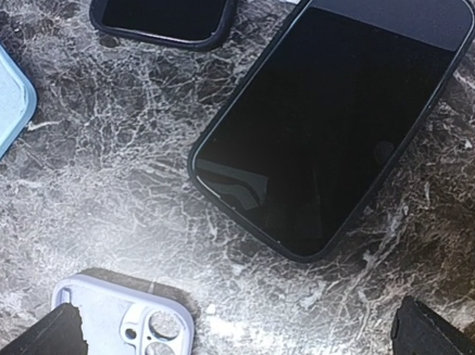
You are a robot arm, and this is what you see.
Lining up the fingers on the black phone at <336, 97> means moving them 1.6 inches right and 1.5 inches up.
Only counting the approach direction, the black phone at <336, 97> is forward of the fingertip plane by 3.4 inches.
